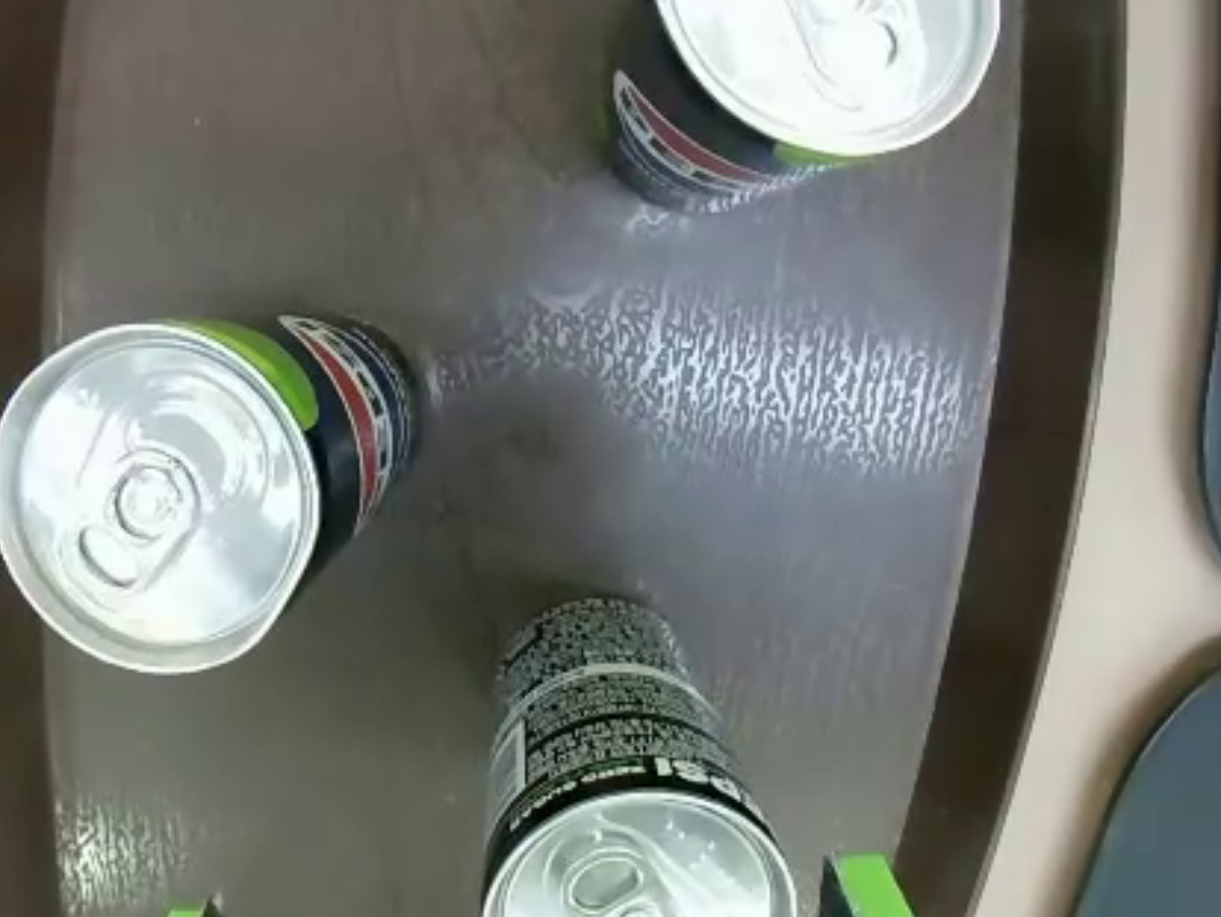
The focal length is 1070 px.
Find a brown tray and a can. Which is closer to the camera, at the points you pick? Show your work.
Brown tray: pixel (308, 84), depth: about 24.0 cm
Can: pixel (184, 464), depth: about 14.9 cm
Compare the depths: 14.9 < 24.0
Closer: can
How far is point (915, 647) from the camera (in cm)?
27.2
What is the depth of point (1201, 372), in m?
0.248
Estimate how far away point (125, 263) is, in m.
0.255
